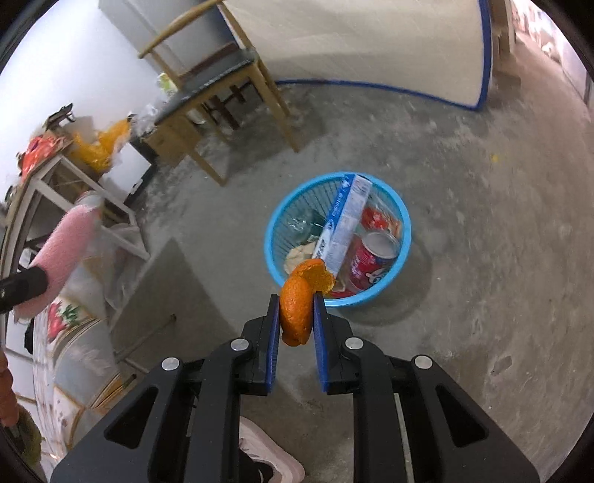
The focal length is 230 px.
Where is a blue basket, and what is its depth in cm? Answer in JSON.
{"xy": [316, 193], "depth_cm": 44.3}
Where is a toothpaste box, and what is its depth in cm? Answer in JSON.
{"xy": [333, 243], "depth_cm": 37.1}
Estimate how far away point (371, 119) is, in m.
0.761
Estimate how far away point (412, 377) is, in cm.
6.1
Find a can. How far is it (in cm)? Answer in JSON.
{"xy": [376, 253], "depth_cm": 31.8}
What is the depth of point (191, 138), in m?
1.221
